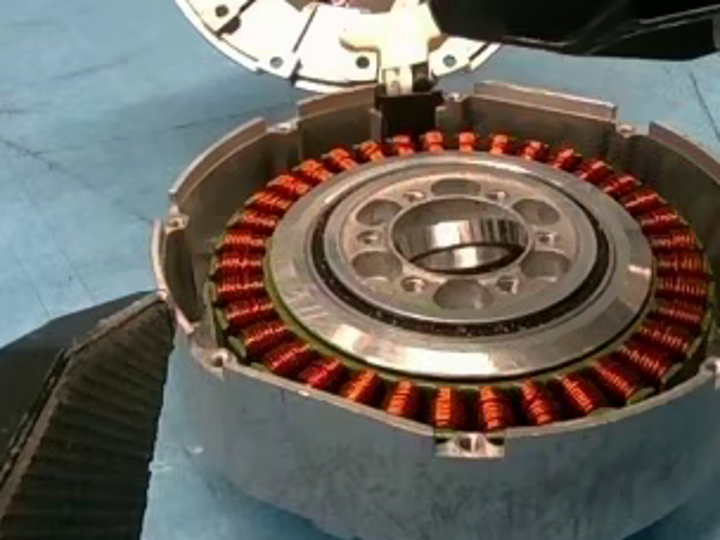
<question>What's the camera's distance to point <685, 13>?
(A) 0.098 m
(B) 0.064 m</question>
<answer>A</answer>
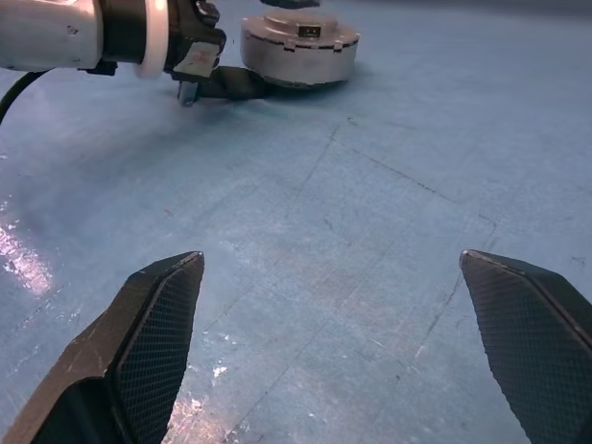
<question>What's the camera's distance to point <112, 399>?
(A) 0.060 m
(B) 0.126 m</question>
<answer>A</answer>
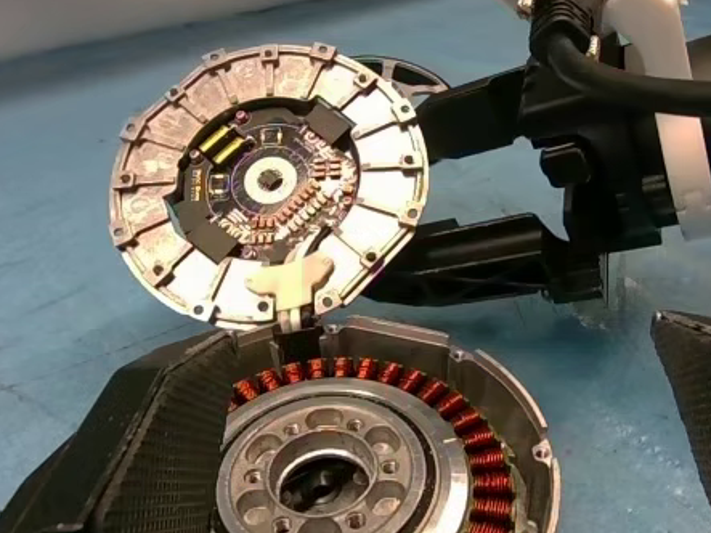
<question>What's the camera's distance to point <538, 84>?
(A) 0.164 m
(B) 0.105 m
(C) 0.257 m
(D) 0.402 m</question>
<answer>A</answer>
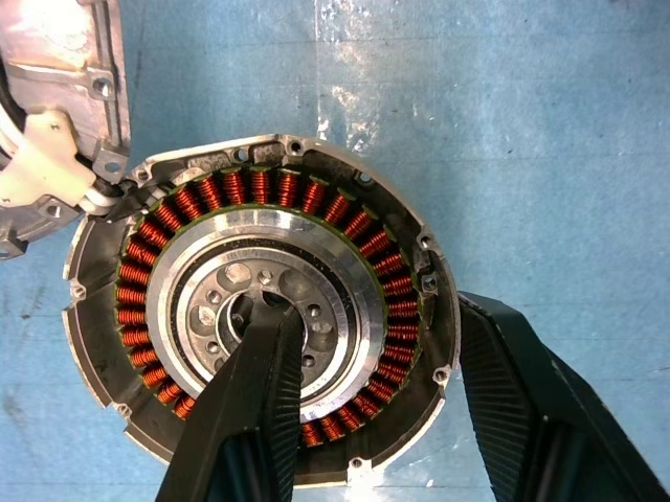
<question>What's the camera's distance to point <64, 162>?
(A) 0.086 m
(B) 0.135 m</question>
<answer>A</answer>
